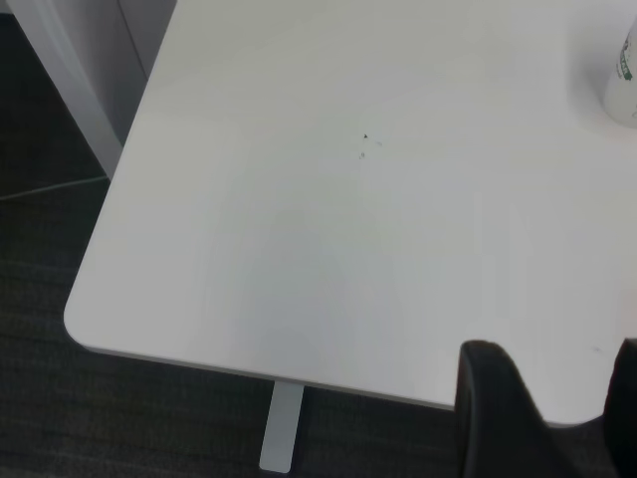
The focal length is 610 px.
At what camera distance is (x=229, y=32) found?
2.070 ft

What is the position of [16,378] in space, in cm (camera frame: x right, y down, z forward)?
(-72.2, 31.0, 144.0)

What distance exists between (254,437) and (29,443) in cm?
50.3

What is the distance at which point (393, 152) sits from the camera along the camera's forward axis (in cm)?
56.5

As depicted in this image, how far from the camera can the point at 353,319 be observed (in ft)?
1.63

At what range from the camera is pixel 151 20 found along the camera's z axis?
42.93 inches

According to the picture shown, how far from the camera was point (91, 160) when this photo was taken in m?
1.72

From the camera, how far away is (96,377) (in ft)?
4.72

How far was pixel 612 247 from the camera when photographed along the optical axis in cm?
52.1

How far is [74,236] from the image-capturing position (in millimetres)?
1600

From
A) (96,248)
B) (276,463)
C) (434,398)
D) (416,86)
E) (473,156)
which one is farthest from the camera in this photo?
(276,463)

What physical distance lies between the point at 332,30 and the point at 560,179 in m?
0.27

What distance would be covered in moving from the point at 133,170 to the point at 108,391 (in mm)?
1010

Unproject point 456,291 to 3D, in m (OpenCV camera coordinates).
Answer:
(0.108, 0.037, 0.505)

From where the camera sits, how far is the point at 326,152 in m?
0.57

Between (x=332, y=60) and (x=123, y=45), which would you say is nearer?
(x=332, y=60)

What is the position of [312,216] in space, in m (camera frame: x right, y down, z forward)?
(-0.012, -0.026, 0.537)

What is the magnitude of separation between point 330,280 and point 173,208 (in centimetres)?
15.6

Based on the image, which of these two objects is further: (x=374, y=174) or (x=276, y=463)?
(x=276, y=463)

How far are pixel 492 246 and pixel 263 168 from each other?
215 mm

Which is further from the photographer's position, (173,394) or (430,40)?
(173,394)

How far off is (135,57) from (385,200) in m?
0.78

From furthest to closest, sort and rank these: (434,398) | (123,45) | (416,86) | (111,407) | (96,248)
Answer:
(111,407) > (123,45) > (416,86) > (96,248) > (434,398)
